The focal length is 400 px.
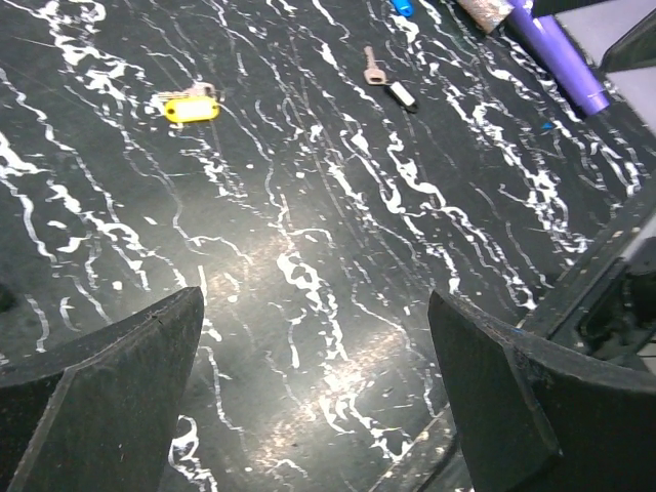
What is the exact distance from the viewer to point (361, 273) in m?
0.38

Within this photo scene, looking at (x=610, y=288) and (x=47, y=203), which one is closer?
(x=47, y=203)

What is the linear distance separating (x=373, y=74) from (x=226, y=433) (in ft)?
1.29

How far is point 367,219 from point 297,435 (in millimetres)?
206

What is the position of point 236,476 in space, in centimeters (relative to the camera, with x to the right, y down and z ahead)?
(-6.4, 17.3, 30.3)

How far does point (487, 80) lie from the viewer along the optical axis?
508mm

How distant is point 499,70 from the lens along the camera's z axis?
20.50 inches

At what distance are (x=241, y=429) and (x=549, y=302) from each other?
35.0 centimetres

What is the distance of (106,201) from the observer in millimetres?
332

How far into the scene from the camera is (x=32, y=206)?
0.32 m

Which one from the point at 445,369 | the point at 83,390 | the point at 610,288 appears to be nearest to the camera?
the point at 83,390

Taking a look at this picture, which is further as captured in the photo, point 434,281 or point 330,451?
point 434,281

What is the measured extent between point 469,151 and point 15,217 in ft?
1.47

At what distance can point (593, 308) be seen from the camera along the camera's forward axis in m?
0.45

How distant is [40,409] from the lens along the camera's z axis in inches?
2.51

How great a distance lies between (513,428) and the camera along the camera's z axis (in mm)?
86

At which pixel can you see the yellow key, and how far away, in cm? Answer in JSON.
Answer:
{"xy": [187, 107], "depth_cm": 37.4}

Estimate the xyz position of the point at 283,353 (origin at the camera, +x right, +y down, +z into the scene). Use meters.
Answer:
(-0.031, 0.088, 0.340)
